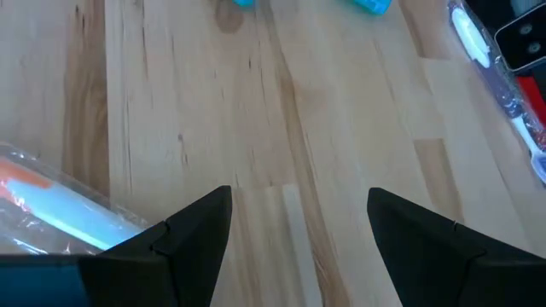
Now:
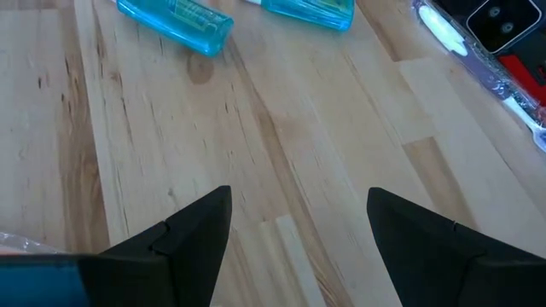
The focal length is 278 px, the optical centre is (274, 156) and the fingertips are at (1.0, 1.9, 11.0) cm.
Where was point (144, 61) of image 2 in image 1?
out of view
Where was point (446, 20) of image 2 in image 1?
[476, 28]
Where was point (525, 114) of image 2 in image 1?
[529, 136]
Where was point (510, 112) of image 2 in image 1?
[515, 132]
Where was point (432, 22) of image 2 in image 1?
[461, 26]
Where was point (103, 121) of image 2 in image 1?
[118, 45]
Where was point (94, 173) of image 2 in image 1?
[101, 99]
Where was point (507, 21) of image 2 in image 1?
[535, 41]
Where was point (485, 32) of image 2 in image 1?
[510, 49]
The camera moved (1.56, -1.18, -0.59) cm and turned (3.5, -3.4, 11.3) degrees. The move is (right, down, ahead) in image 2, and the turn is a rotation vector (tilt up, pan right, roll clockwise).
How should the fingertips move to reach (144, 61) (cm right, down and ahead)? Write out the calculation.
In image 1: out of view, so can't triangulate
Depth by eye ≈ 17.0 cm
Right of the camera = (x - centre x) · depth / focal length = (144 - 274) · 17.0 / 278 = -7.9 cm
Down from the camera = (y - centre y) · depth / focal length = (61 - 156) · 17.0 / 278 = -5.8 cm
Offset = (right, down, depth) - fingertips = (-7.9, -5.8, 17.0) - (1.0, 1.9, 11.0) = (-8.9, -7.7, 6.0) cm
Between the fingers? no
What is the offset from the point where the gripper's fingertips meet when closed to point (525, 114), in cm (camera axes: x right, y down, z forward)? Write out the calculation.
In image 1: (529, 136)
Lens distortion: small
Corrected for the turn = (529, 136) rotated by (-3.5, 3.4, -11.3) degrees = (551, 99)
Disparity in x = 551 - 525 = 26 px
Pixels from centre = 551 - 274 = 277 px
Depth = (focal length · move right - pixels from centre · move ahead) / disparity = (278 · 1.56 - 277 · (-0.59)) / 26 = (433.68 - (-163.43)) / 26 = 597.11 / 26 = 23.0 cm
Right of the camera ≈ 21.1 cm
Down from the camera ≈ -3.5 cm
Offset = (right, down, depth) - fingertips = (21.1, -3.5, 23.0) - (1.0, 1.9, 11.0) = (20.1, -5.4, 12.0) cm
Between the fingers? no
